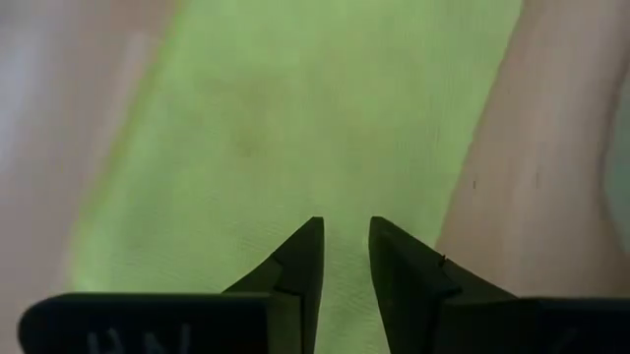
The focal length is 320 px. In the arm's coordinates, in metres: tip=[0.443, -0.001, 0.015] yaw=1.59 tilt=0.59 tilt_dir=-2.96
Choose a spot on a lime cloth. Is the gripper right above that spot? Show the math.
Lime cloth: at (315, 108)
Spot straight below the gripper: (348, 239)
Gap right in the image ≈ -0.013 m
Gap up in the image ≈ 0.056 m
Image right, in the arm's axes = (cos(yaw), sin(yaw)) = (cos(1.59), sin(1.59)) = (-0.019, 1.000)
Image up, in the arm's axes = (-sin(yaw), cos(yaw)) = (-1.000, -0.019)
Move = gap right × image right + gap up × image up = -0.013 × (-0.019, 1.000) + 0.056 × (-1.000, -0.019) = (-0.056, -0.014) m
Target = tip + move = (0.443, -0.001) + (-0.056, -0.014) = (0.387, -0.015) m
Length of the move = √((-0.056)² + (-0.014)²) = 0.058 m
Lined up (within 0.02 m)? 0.058 ≥ 0.02, so no
